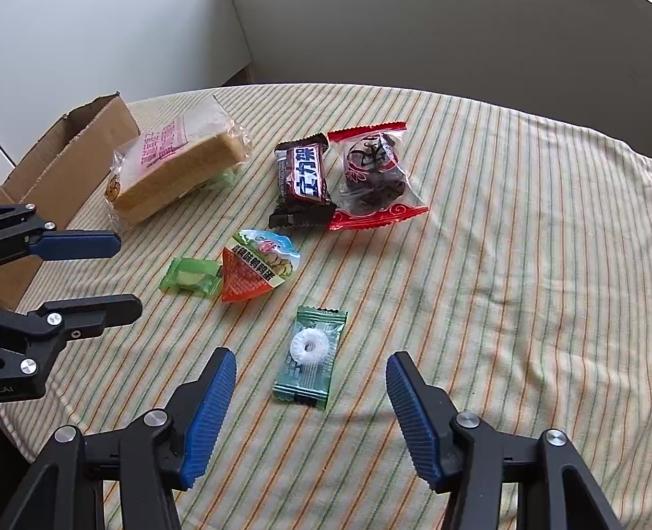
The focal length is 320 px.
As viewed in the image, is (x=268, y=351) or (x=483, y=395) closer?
(x=483, y=395)

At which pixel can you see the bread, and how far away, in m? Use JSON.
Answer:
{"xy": [181, 169], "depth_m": 0.202}

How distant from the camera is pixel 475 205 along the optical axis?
0.597 feet

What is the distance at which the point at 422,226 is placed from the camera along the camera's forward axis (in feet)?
0.588

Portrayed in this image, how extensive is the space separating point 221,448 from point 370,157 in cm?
17.3

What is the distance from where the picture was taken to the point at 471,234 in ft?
0.558

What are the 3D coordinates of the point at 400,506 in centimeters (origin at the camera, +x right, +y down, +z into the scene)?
(3.2, 9.8, 10.1)

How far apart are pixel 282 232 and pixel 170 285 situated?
0.076m

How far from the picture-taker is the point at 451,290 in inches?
6.11

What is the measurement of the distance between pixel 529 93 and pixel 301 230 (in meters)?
0.646

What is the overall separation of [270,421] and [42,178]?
0.286 m

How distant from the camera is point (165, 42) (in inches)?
18.28

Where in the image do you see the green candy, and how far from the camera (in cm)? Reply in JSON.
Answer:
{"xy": [192, 279], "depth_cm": 17.7}

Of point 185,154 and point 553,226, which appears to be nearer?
point 553,226

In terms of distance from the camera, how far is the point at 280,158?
8.24 inches

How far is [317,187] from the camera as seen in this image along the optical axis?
183 millimetres

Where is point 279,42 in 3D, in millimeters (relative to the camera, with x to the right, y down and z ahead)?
(-105, -543, 640)

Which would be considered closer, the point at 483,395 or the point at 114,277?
the point at 483,395

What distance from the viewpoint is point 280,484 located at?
0.114m
